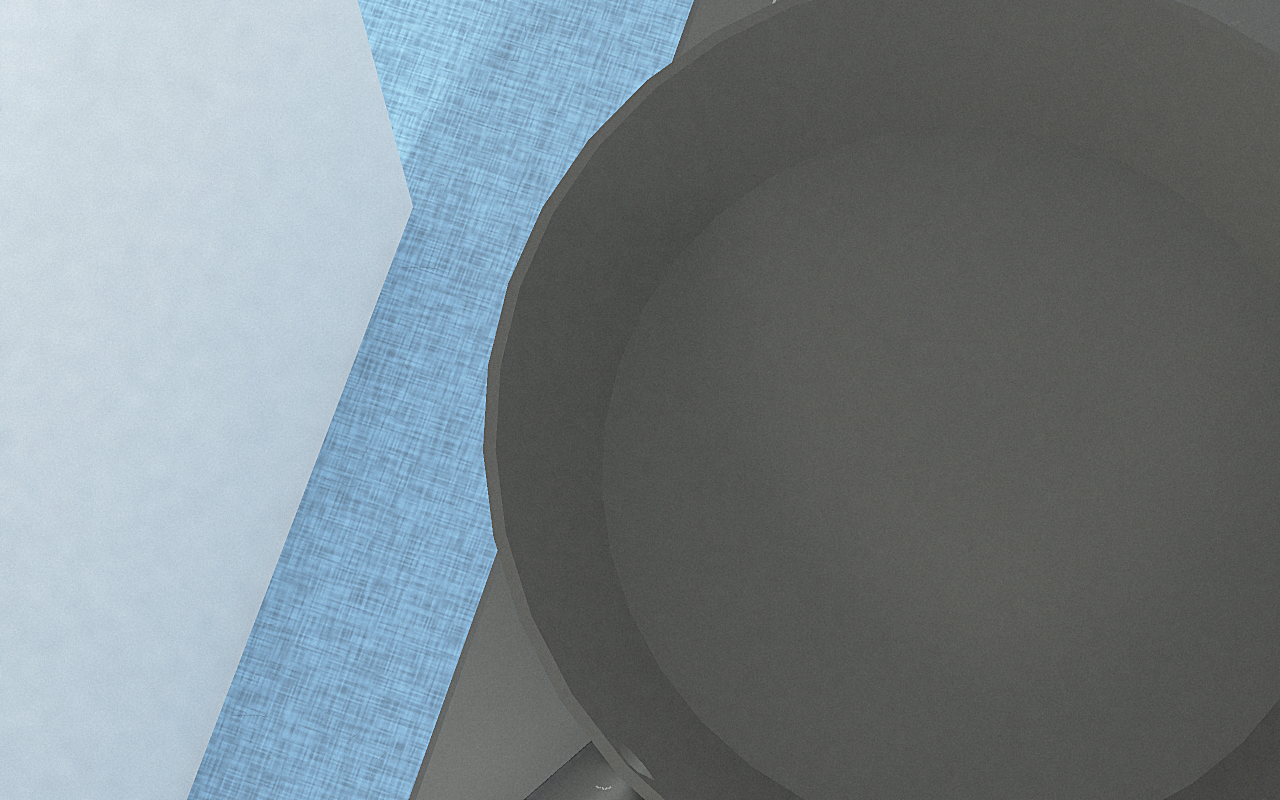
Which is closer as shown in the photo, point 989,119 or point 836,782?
point 836,782

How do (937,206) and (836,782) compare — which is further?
(937,206)

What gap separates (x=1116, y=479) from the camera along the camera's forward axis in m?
0.618

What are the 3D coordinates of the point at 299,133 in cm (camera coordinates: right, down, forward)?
(-16.1, -12.6, 117.1)

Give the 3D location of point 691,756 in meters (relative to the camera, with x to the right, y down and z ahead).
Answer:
(0.012, 0.084, 0.583)

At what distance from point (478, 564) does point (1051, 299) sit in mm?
811

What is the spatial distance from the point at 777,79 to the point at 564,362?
0.090m

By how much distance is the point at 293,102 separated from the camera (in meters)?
1.144

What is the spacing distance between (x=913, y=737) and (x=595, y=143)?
16.4 centimetres

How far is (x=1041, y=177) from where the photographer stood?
64.1 cm

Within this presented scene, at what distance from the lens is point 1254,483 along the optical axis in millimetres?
618

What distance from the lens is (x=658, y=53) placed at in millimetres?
1497

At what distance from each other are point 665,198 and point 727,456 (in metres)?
0.067

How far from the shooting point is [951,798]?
59.6 cm

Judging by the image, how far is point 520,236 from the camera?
1465mm

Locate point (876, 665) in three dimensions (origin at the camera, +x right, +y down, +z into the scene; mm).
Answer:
(58, 65, 606)

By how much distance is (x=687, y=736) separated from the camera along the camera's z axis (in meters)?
0.590

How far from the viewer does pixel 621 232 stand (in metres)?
0.616

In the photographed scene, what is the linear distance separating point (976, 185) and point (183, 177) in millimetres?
468

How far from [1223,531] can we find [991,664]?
0.068 m
